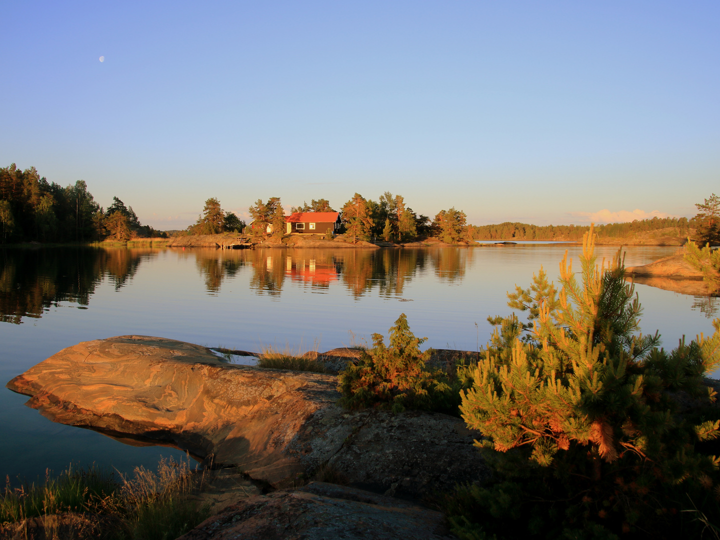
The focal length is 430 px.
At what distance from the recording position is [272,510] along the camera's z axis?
12.3 feet

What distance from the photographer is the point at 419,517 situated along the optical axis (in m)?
4.04

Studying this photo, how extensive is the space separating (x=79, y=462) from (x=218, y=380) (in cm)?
255

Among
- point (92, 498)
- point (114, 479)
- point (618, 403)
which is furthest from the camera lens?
point (114, 479)

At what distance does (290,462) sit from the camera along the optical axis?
20.2ft

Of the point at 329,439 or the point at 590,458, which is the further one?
the point at 329,439

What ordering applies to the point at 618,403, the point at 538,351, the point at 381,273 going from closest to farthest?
the point at 618,403 → the point at 538,351 → the point at 381,273

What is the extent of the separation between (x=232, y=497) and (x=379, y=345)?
2858mm

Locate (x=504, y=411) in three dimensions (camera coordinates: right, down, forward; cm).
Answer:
(123, 120, 366)

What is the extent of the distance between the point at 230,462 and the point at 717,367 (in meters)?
6.48

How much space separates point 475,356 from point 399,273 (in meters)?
31.3

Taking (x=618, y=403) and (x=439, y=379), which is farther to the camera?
(x=439, y=379)

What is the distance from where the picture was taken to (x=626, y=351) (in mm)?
3682

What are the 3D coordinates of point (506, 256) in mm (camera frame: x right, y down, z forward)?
(23977, -2141, 70762)

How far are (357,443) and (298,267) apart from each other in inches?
1773

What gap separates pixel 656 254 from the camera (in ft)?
249

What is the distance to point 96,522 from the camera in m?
5.12

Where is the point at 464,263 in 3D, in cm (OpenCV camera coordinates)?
(1312, -76, 5412)

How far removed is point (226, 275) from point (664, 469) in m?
41.2

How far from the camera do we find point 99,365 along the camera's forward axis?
10534 millimetres

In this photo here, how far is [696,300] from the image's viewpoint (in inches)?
1021

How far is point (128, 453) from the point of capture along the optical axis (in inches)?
313

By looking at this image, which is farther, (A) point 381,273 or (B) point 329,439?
(A) point 381,273
